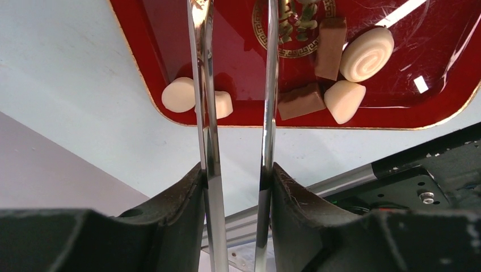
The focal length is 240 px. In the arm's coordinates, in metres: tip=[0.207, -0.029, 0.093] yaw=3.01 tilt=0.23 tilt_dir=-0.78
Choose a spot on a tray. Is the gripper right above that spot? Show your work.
Tray: pixel (433, 26)
Going straight down, the gripper lands at: (257, 90)
Gap right in the picture: about 0.111 m
Gap up in the picture: about 0.061 m
Picture right, in the arm's axes = (cos(yaw), sin(yaw)) = (cos(3.01), sin(3.01)) = (-0.991, 0.131)
Picture up, in the arm's axes = (-sin(yaw), cos(yaw)) = (-0.131, -0.991)
Move = gap right * picture right + gap up * picture up = 0.111 * (-0.991, 0.131) + 0.061 * (-0.131, -0.991) = (-0.118, -0.046) m
Goal = tip + move = (0.207, -0.029) + (-0.118, -0.046) = (0.089, -0.075) m
Length of the move = sqrt((-0.118)^2 + (-0.046)^2) = 0.127 m
Lined up (within 0.02 m)? 0.127 >= 0.02, so no
